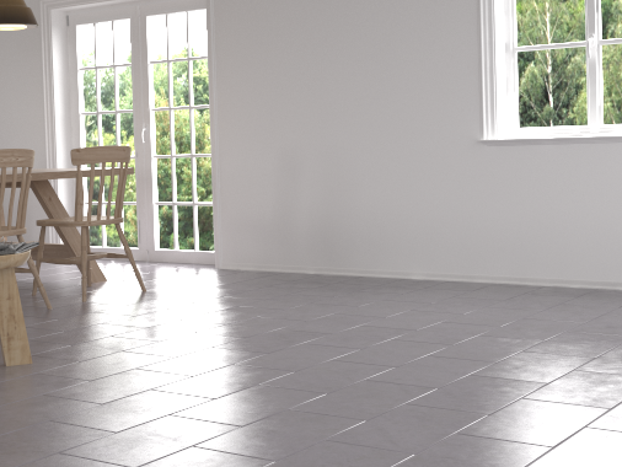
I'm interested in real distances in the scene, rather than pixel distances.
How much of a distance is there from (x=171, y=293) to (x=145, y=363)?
2091 millimetres

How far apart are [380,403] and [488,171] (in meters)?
3.12

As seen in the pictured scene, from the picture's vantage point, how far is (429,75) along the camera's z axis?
6.72 meters

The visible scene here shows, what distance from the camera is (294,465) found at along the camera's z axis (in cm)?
304

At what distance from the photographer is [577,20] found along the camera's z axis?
21.0 ft

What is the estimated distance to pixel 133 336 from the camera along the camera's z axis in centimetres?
511

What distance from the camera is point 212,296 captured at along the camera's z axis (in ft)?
20.8

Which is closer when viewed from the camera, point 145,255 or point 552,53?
point 552,53

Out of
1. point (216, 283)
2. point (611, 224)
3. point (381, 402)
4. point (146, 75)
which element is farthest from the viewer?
point (146, 75)

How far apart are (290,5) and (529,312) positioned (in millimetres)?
2839

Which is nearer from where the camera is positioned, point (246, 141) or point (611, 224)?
point (611, 224)

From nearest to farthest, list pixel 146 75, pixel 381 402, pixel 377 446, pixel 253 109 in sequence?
pixel 377 446 < pixel 381 402 < pixel 253 109 < pixel 146 75

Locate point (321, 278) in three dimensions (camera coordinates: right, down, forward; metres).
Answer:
(0.06, 0.29, 7.06)

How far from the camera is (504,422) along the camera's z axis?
11.3ft

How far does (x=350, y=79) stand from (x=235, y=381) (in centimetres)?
336

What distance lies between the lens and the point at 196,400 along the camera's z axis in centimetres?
382

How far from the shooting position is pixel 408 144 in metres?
6.85

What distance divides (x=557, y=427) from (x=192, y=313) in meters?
2.72

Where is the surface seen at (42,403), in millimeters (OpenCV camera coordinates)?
(-944, 598, 3810)

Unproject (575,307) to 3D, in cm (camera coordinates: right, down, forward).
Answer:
(133, 37, 563)

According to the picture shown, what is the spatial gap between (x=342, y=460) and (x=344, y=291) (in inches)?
132

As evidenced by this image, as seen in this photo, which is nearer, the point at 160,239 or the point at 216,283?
the point at 216,283

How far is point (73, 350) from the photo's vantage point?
15.7ft
